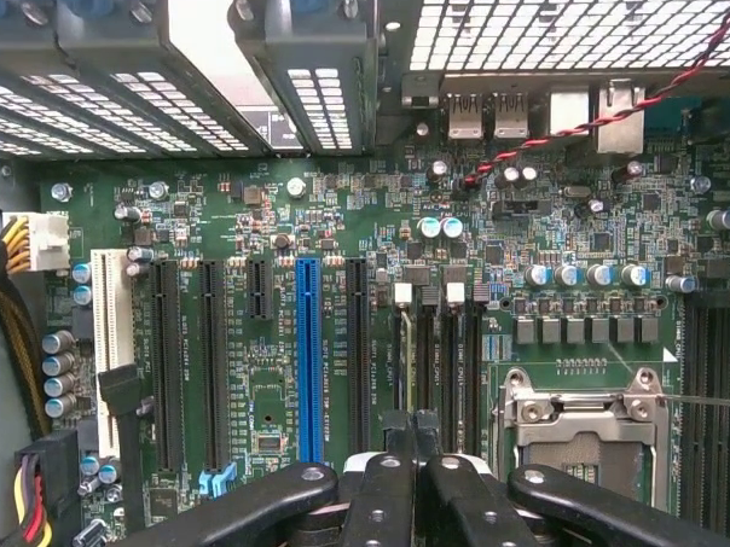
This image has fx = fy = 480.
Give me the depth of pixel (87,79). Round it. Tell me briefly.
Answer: Relative to the camera, pixel (87,79) sits at a depth of 0.11 m.
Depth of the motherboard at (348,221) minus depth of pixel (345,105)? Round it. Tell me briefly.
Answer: Relative to the camera, the motherboard at (348,221) is deeper than pixel (345,105) by 0.07 m.
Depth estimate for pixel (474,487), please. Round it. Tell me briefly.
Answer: The camera sees pixel (474,487) at a depth of 0.10 m.
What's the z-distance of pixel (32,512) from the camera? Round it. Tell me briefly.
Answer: Relative to the camera, pixel (32,512) sits at a depth of 0.17 m.
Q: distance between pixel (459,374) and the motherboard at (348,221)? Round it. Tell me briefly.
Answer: From pixel (459,374) to the motherboard at (348,221) it is 0.08 m.
